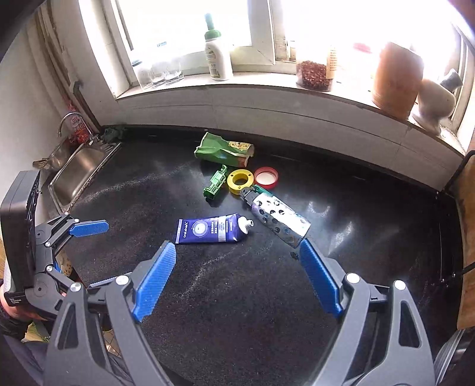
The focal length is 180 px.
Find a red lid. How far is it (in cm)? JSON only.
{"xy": [266, 177], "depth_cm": 38.3}
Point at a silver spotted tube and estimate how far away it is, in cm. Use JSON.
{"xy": [279, 220], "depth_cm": 30.4}
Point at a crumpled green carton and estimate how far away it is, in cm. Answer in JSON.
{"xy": [224, 150], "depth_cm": 40.4}
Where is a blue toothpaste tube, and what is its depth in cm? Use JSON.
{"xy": [212, 232], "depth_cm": 32.3}
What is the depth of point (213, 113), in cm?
42.5
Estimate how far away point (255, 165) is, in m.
0.419
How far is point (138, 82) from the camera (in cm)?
52.3
